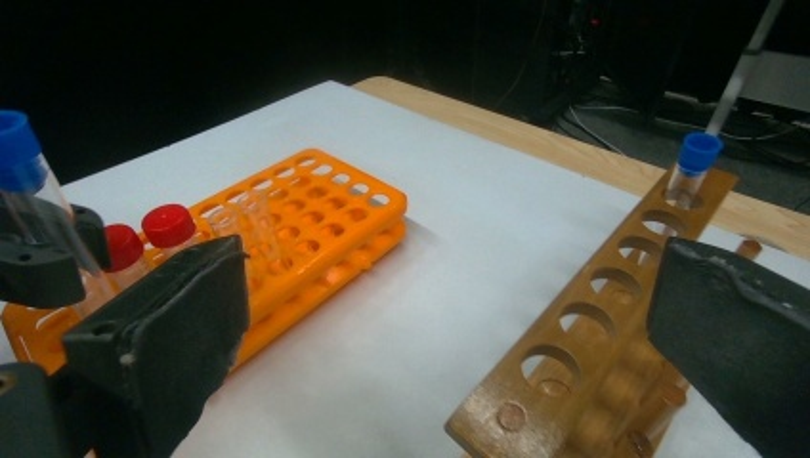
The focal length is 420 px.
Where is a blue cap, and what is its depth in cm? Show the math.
Position in the image: (702, 147)
Opposite edges: (687, 174), (707, 134)
Size in the image = √((707 − 687)² + (174 − 134)²) = 45 px
Physical size ≈ 2.3 cm
Depth = focal length × physical size / size in the image = 420 × 2.3 / 45 = 21.5 cm
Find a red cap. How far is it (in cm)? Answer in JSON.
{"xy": [170, 228], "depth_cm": 18.6}
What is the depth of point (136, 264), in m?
0.18
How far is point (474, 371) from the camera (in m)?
0.26
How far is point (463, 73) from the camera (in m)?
1.58
